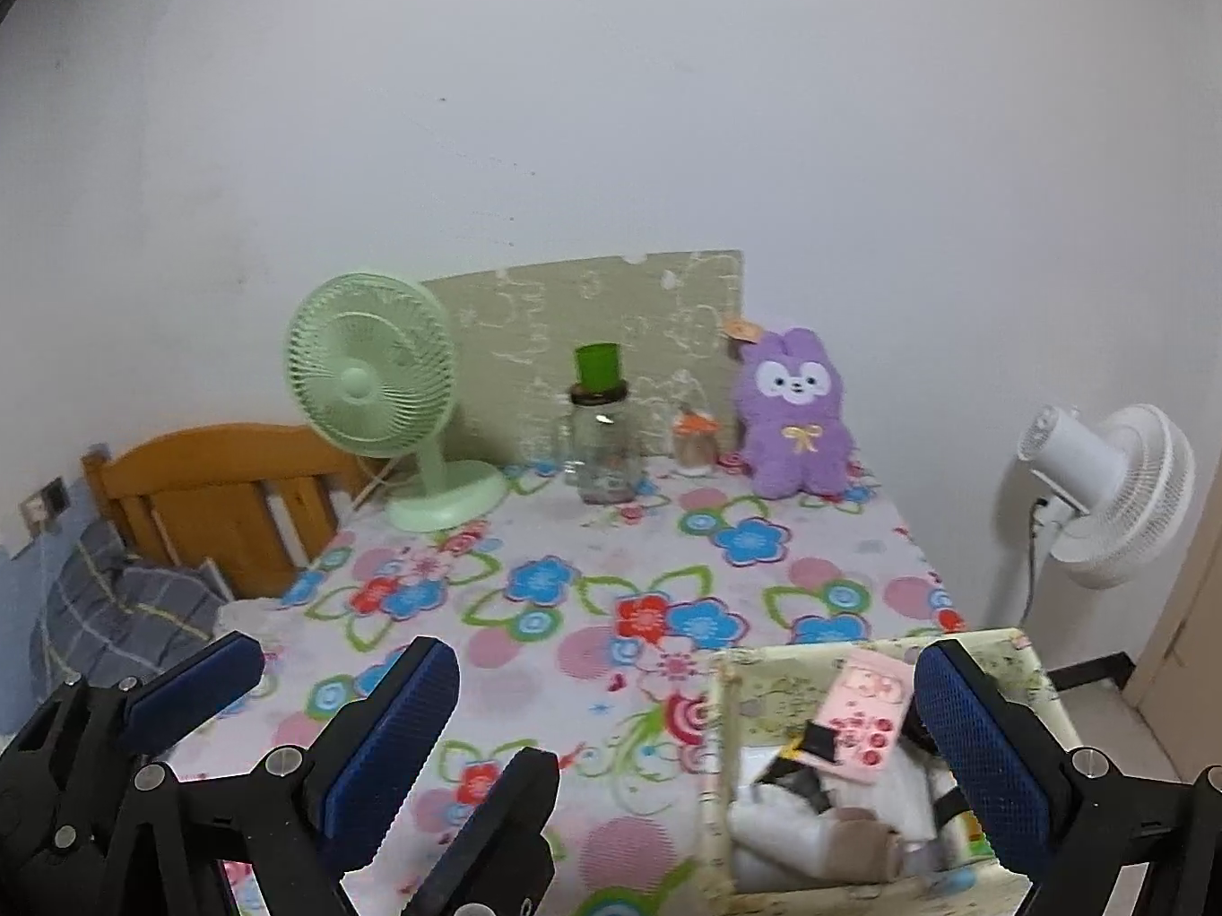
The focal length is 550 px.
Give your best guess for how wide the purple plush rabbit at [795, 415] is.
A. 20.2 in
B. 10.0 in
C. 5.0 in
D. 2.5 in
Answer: C.
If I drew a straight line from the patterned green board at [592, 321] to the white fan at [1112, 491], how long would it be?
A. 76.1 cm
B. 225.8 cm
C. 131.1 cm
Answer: A.
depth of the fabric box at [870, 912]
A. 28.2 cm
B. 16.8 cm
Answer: B.
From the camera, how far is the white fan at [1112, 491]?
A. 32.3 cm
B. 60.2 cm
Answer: B.
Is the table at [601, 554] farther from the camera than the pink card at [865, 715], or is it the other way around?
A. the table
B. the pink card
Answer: A.
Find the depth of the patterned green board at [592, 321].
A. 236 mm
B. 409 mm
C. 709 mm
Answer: C.
